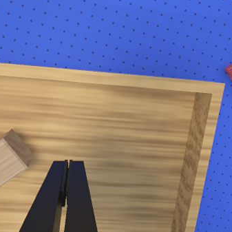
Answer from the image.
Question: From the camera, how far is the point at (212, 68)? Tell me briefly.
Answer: I'd say 8.0 inches.

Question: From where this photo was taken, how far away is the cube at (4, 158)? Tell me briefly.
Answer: Roughly 6.3 inches.

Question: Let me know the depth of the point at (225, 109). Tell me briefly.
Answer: Roughly 8.4 inches from the viewpoint.

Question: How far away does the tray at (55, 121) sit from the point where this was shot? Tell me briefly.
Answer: 7.4 inches from the camera.

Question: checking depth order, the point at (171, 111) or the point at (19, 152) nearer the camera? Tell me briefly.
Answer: Closer: the point at (19, 152)

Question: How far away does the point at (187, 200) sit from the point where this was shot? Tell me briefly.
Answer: 8.0 inches from the camera.

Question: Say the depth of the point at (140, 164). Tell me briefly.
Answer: That's 8.2 inches.

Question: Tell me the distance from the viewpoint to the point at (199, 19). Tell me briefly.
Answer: Around 7.6 inches.

